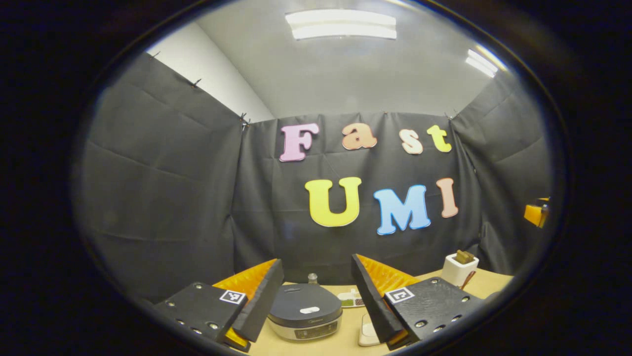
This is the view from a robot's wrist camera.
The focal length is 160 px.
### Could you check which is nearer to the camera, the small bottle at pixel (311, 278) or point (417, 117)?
the small bottle at pixel (311, 278)

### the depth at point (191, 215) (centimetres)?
66.2 cm

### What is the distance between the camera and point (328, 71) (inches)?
83.9 in

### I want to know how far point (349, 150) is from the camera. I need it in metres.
1.054 m

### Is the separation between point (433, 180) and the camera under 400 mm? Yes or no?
no

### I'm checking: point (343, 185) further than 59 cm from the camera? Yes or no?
yes

